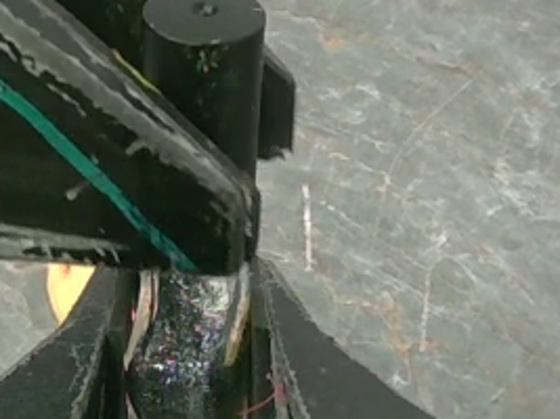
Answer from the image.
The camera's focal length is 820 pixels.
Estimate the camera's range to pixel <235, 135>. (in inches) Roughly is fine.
4
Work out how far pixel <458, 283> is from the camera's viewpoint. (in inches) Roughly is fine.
21
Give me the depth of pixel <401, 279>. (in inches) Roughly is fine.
21
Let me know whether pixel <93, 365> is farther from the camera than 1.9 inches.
yes
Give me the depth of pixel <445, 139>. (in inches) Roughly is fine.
24
